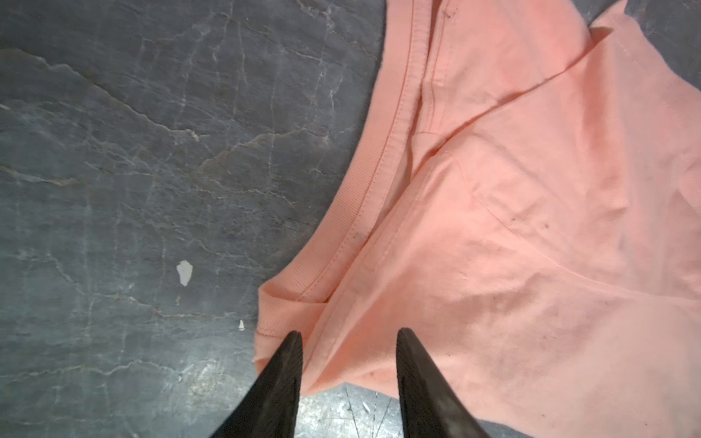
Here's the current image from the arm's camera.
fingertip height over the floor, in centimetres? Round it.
3
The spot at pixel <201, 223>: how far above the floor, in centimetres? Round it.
0
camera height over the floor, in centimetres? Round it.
12
